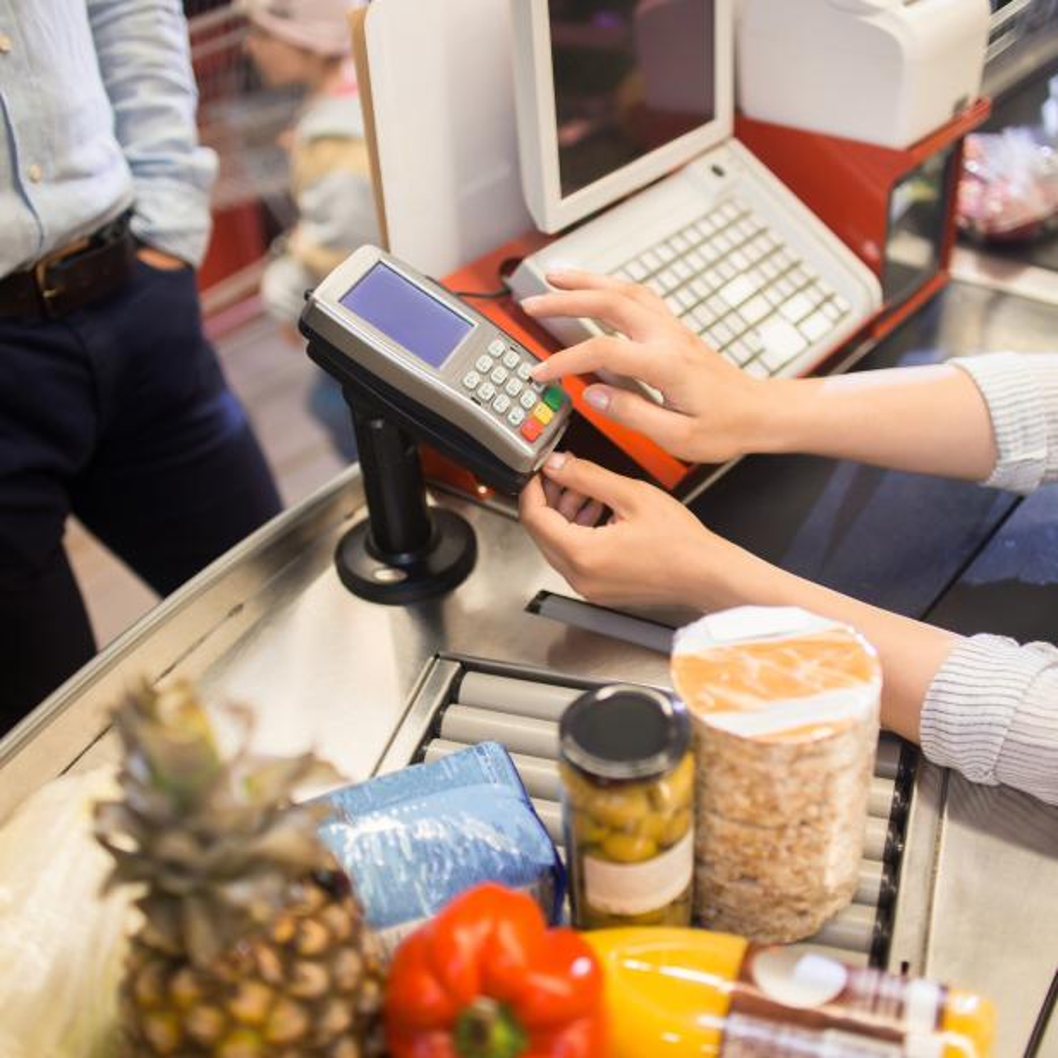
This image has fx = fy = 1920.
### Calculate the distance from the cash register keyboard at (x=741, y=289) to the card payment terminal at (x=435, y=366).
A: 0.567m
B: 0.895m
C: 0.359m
C

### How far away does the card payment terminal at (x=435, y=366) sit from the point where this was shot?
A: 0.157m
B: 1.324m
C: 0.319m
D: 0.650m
B

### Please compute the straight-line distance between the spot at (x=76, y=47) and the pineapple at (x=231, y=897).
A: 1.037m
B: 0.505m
A

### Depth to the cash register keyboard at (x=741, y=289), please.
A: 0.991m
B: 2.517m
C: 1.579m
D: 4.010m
C

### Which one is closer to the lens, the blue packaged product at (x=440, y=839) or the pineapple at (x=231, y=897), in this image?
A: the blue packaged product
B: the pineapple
B

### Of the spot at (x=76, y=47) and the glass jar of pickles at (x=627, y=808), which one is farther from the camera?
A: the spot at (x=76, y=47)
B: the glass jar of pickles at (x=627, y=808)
A

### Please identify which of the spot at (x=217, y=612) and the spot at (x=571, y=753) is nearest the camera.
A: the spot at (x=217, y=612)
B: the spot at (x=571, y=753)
B

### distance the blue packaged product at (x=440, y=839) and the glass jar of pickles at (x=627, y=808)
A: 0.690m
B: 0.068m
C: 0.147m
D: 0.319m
C

